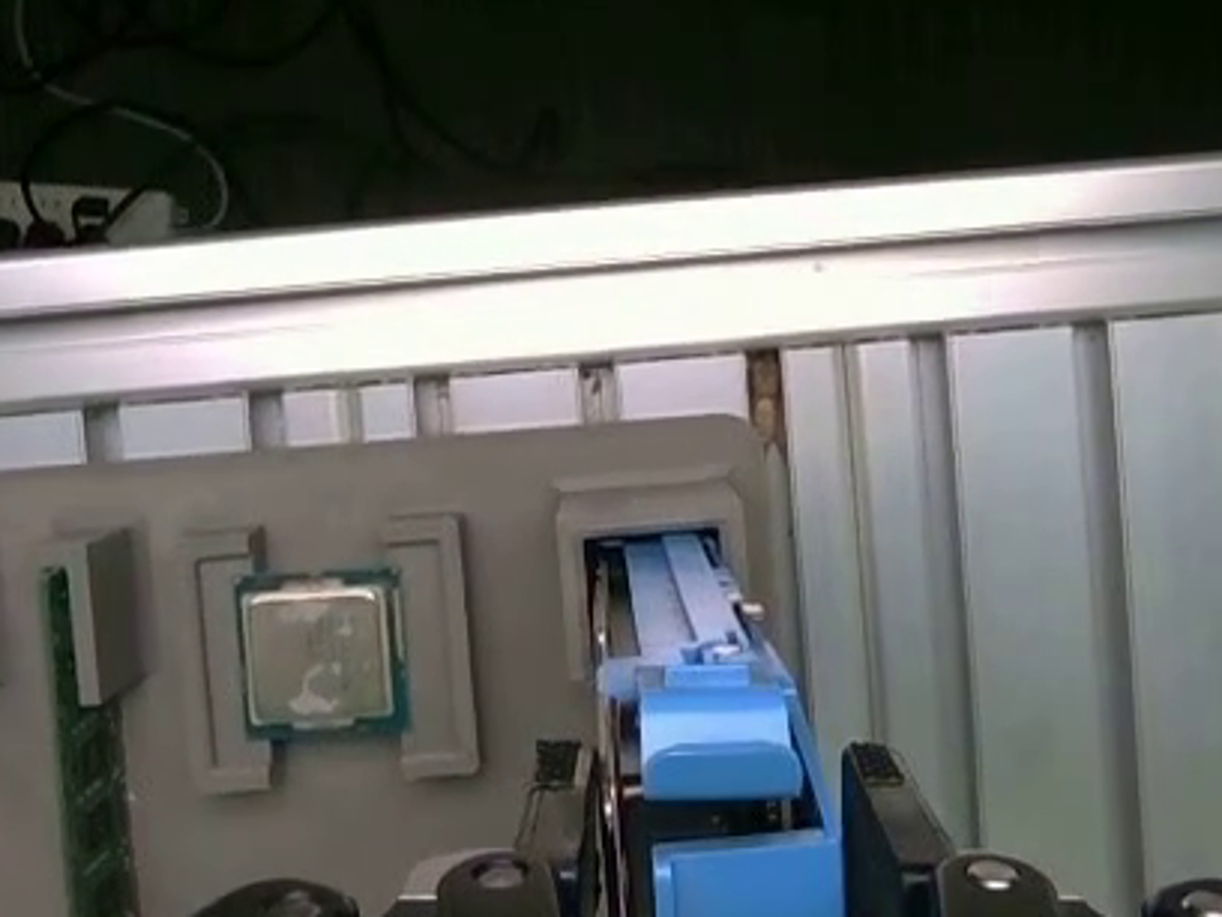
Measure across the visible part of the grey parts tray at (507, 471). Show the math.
Actual span ≈ 10.8 cm
Opposite edges: (307, 451), (357, 901)
Span in pixels = √((357 - 307)² + (901 - 451)²) = 453 px
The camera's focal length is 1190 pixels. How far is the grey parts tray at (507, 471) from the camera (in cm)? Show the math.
Depth = focal length · actual span / span in pixels = 1190 · 10.8 / 453 = 28.4 cm
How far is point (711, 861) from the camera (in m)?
0.124
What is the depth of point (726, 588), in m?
0.211
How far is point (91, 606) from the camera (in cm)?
25.4
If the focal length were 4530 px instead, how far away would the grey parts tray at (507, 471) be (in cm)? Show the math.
Depth = focal length · actual span / span in pixels = 4530 · 10.8 / 453 = 108.0 cm
